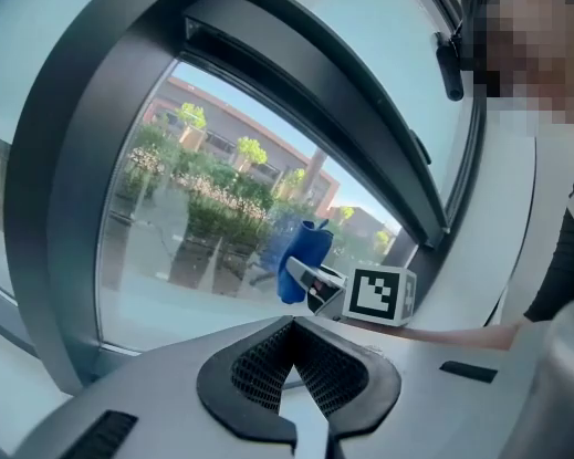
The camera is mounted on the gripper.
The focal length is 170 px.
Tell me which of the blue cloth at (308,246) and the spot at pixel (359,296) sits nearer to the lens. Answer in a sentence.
Comparing how far the blue cloth at (308,246) and the spot at pixel (359,296) are from the camera, the nearer is the spot at pixel (359,296).
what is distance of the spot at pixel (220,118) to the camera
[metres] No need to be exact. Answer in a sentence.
Along the camera's viewing axis, the spot at pixel (220,118) is 0.23 metres out.
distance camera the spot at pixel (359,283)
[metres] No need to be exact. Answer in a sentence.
The camera is separated from the spot at pixel (359,283) by 0.17 metres.
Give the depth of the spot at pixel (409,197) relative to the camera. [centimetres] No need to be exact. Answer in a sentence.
The range from the camera to the spot at pixel (409,197) is 33 centimetres.
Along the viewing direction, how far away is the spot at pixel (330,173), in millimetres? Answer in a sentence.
Looking through the camera, the spot at pixel (330,173) is about 338 millimetres away.
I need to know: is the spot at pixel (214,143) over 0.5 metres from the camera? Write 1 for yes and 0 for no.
0
